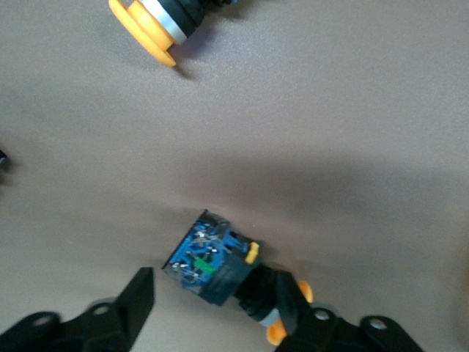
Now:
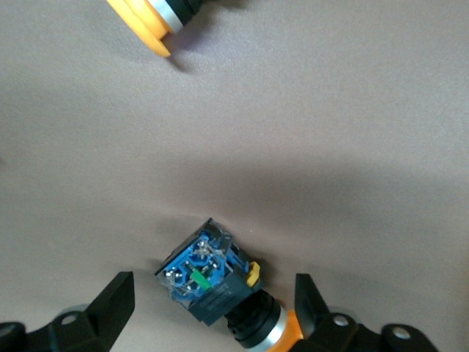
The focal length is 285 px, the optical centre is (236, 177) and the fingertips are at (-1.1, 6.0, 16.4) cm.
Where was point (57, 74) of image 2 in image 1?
[71, 83]
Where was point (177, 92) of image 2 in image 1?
[183, 97]
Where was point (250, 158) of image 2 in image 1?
[251, 157]
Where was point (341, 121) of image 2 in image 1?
[336, 122]
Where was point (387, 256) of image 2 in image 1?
[382, 247]
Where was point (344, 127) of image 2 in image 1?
[340, 128]
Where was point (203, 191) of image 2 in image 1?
[208, 188]
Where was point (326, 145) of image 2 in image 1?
[323, 144]
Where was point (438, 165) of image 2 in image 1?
[429, 161]
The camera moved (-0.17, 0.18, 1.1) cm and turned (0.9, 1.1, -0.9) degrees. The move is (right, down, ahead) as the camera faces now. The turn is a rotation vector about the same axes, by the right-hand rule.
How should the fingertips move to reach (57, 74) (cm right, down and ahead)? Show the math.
In image 1: (71, 83)
Lens distortion: small
Corrected for the turn = (71, 83) rotated by (-0.9, -1.1, 0.9) degrees = (66, 84)
Parallax in y = 84 - 74 = 10 px
Pixels from centre = 84 - 177 = -93 px
Depth = (focal length * move down - pixels from centre * move ahead) / parallax = (285 * 0.18 - (-93) * 1.1) / 10 = (51.3 - (-102.3)) / 10 = 153.6 / 10 = 15.4 cm
Right of the camera = (x - centre x) * depth / focal length = (57 - 236) * 15.4 / 285 = -9.7 cm
Down from the camera = (y - centre y) * depth / focal length = (74 - 177) * 15.4 / 285 = -5.6 cm
From the fingertips = (right, down, depth) - fingertips = (-9.7, -5.6, 15.4) - (-1.1, 6.0, 16.4) = (-8.6, -11.6, -1.0) cm
Between the fingers? no
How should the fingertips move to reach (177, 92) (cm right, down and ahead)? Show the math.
In image 1: (183, 97)
Lens distortion: small
Corrected for the turn = (183, 97) rotated by (-0.9, -1.1, 0.9) degrees = (179, 101)
Parallax in y = 101 - 92 = 9 px, too small to triangulate
Estimated depth: about 14.8 cm
Right of the camera = (x - centre x) * depth / focal length = (177 - 236) * 14.8 / 285 = -3.1 cm
Down from the camera = (y - centre y) * depth / focal length = (92 - 177) * 14.8 / 285 = -4.4 cm
From the fingertips = (right, down, depth) - fingertips = (-3.1, -4.4, 14.8) - (-1.1, 6.0, 16.4) = (-2.0, -10.4, -1.6) cm
Between the fingers? no
